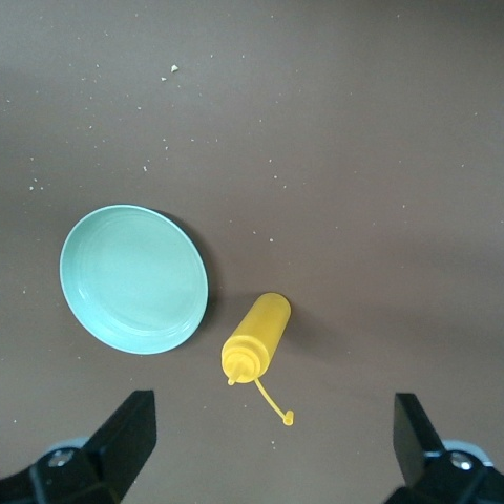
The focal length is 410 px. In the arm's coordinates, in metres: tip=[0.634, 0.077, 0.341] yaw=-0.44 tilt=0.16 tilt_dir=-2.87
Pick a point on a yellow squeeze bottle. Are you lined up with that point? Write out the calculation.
Yellow squeeze bottle: pixel (248, 351)
Spot straight below the gripper: (329, 241)
Gap right in the picture ≈ -0.068 m
Gap up in the picture ≈ -0.079 m
Picture right, in the arm's axes = (cos(yaw), sin(yaw)) = (cos(-0.44), sin(-0.44)) = (0.905, -0.426)
Picture up, in the arm's axes = (-sin(yaw), cos(yaw)) = (0.426, 0.905)
Move = gap right × picture right + gap up × picture up = -0.068 × (0.905, -0.426) + (-0.079) × (0.426, 0.905) = (-0.095, -0.043) m
Goal = tip + move = (0.634, 0.077) + (-0.095, -0.043) = (0.539, 0.034) m
Length of the move = √((-0.095)² + (-0.043)²) = 0.104 m
Lined up (within 0.02 m)? 0.104 ≥ 0.02, so no
